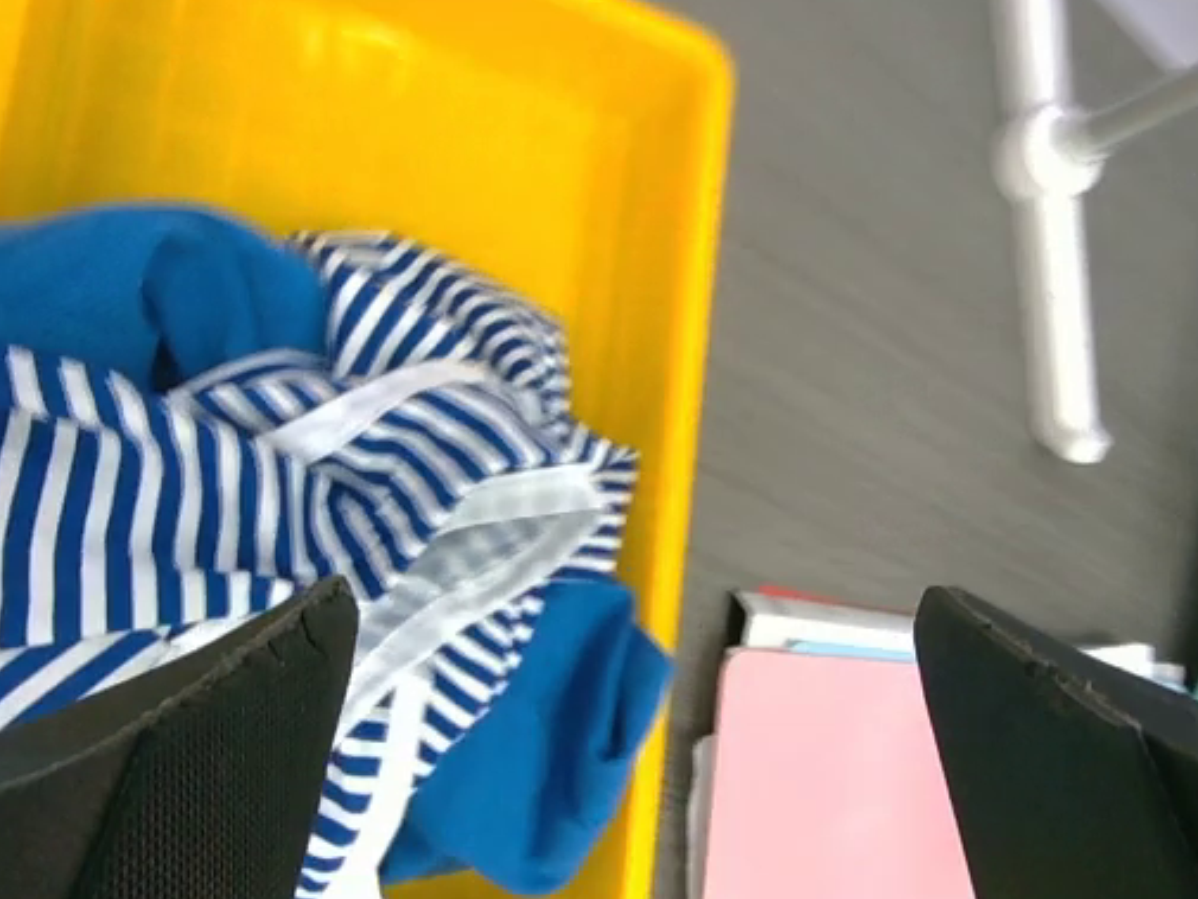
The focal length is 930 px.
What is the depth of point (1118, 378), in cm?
60.6
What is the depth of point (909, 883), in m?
0.457
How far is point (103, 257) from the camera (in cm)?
23.1
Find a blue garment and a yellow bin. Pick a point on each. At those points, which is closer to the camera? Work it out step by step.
Blue garment: pixel (155, 297), depth ≈ 24.6 cm
Yellow bin: pixel (292, 67), depth ≈ 35.5 cm
Comparison: 24.6 < 35.5
Closer to the camera: blue garment
